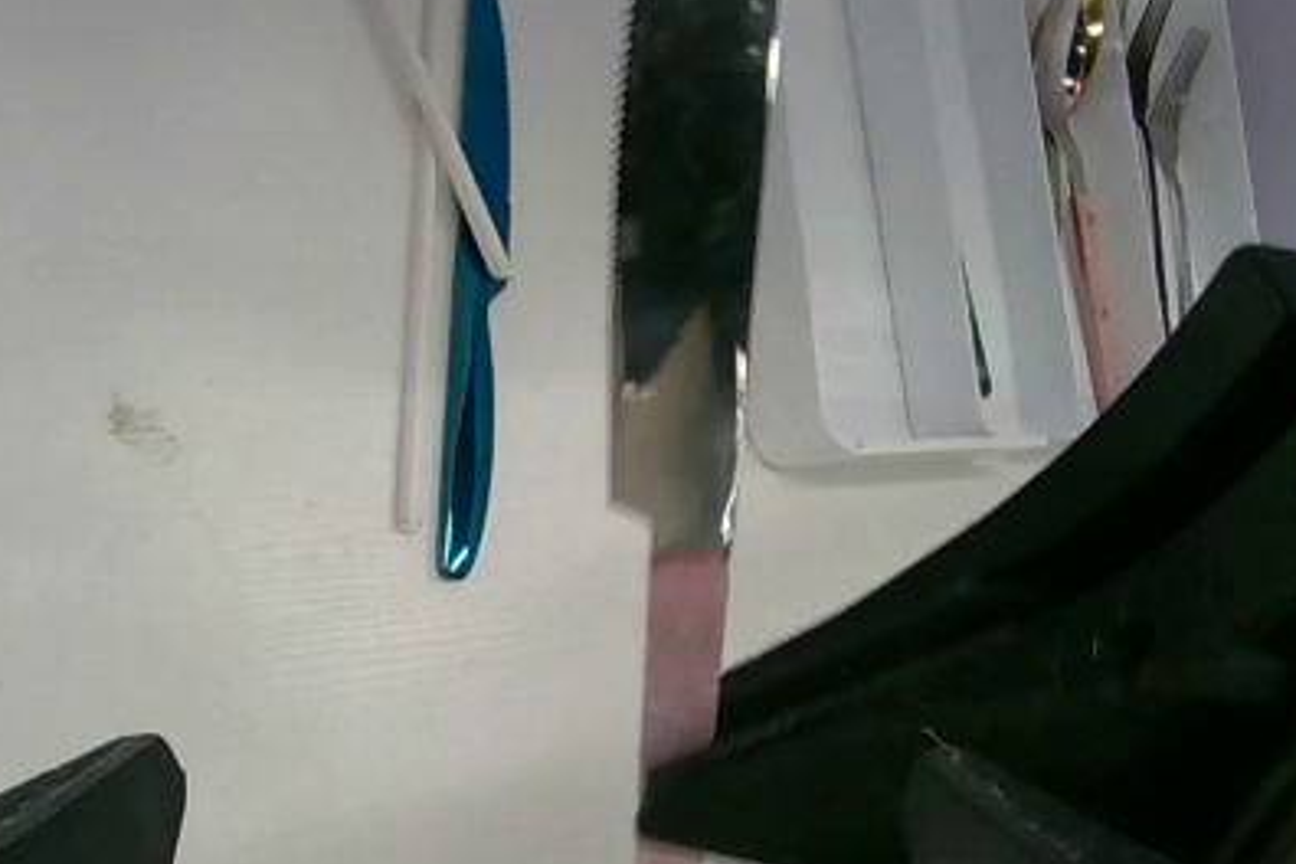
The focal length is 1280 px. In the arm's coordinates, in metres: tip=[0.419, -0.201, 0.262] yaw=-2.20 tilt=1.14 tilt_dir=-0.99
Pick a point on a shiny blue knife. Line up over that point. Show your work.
Shiny blue knife: pixel (486, 80)
Going straight down, the gripper lands at: (23, 781)
Offset right in the image ≈ 0.128 m
Offset up in the image ≈ 0.237 m
Image right, in the arm's axes = (cos(yaw), sin(yaw)) = (cos(-2.20), sin(-2.20)) = (-0.589, -0.808)
Image up, in the arm's axes = (-sin(yaw), cos(yaw)) = (0.808, -0.589)
Move = offset right * image right + offset up * image up = 0.128 * (-0.589, -0.808) + 0.237 * (0.808, -0.589) = (0.116, -0.243) m
Target = tip + move = (0.419, -0.201) + (0.116, -0.243) = (0.535, -0.444) m
Length of the move = sqrt(0.116^2 + (-0.243)^2) = 0.269 m
Lined up before moving (within 0.02 m)? 0.269 >= 0.02, so no
